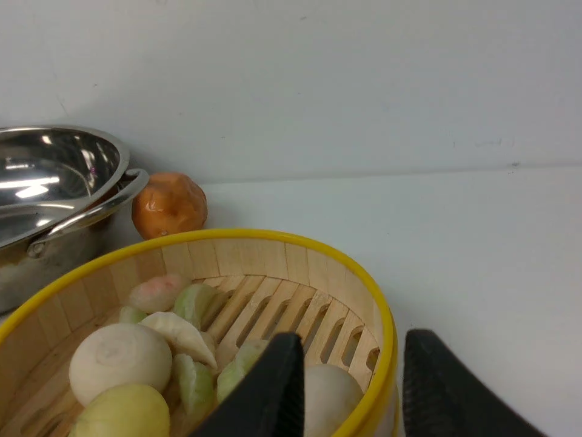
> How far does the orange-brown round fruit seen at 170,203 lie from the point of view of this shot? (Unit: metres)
0.453 m
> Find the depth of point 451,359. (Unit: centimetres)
9.8 cm
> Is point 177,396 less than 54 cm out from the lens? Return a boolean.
true
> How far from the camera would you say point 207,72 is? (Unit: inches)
20.9 in
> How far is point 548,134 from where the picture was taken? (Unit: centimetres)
52.8 cm
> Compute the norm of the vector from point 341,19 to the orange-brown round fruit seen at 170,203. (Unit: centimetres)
21.9 cm
